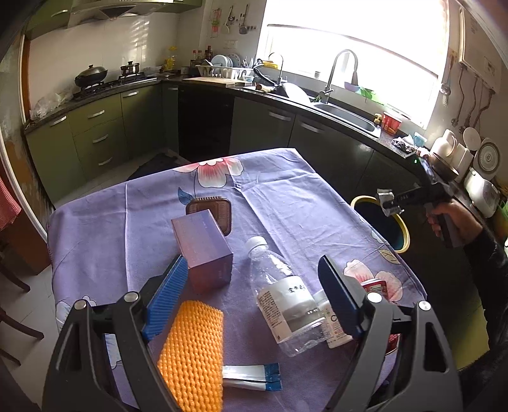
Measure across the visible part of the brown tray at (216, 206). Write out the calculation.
Actual size ≈ 7.0 cm
Edges: (193, 199), (231, 221)
Apparent size = sqrt((231 - 193)^2 + (221 - 199)^2) = 44 px
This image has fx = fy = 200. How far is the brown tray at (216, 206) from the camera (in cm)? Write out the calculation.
Depth = focal length * actual size / apparent size = 200 * 7.0 / 44 = 31.8 cm
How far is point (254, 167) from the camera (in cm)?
47.0
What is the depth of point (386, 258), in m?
0.325
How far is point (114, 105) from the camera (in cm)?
110.2
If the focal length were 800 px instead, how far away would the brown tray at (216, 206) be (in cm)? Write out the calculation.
Depth = focal length * actual size / apparent size = 800 * 7.0 / 44 = 127.3 cm
